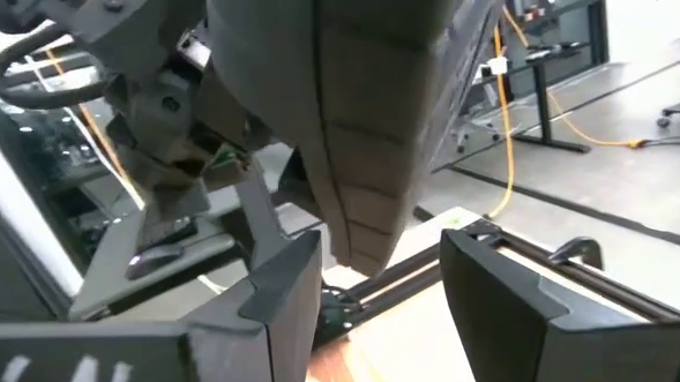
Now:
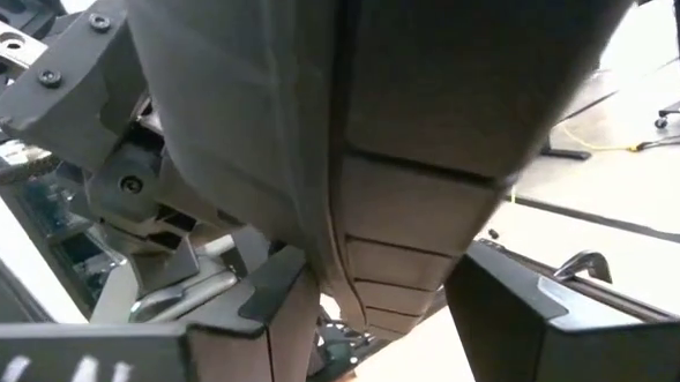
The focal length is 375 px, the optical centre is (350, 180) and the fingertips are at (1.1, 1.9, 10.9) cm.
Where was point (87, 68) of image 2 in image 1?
out of view
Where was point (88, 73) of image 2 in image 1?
[147, 1]
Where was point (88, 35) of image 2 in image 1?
out of view
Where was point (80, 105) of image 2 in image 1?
[139, 26]
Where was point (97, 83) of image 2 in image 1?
[155, 9]
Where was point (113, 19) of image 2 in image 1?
out of view
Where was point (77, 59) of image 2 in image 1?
out of view
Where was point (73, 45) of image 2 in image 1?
out of view
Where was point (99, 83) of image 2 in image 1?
[157, 9]
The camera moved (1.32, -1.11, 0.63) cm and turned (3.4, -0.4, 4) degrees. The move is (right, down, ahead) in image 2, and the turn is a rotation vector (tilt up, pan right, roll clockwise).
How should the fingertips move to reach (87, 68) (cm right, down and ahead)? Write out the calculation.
Same point in image 1: out of view, so can't triangulate
Estimated depth ≈ 12.5 cm
Right of the camera = (x − centre x) × depth / focal length = (87 − 350) × 12.5 / 375 = -8.8 cm
Down from the camera = (y − centre y) × depth / focal length = (68 − 180) × 12.5 / 375 = -3.7 cm
From the fingertips = (right, down, depth) − fingertips = (-8.8, -3.7, 12.5) − (1.1, 1.9, 10.9) = (-9.9, -5.6, 1.6) cm
If I closed now, would that point be between the fingertips? no
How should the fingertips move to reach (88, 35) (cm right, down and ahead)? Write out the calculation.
Same point in image 1: out of view, so can't triangulate
Estimated depth ≈ 12.5 cm
Right of the camera ≈ -8.9 cm
Down from the camera ≈ -4.9 cm
From the fingertips = (right, down, depth) − fingertips = (-8.9, -4.9, 12.5) − (1.1, 1.9, 10.9) = (-10.0, -6.8, 1.6) cm
If I closed now, would that point be between the fingertips? no
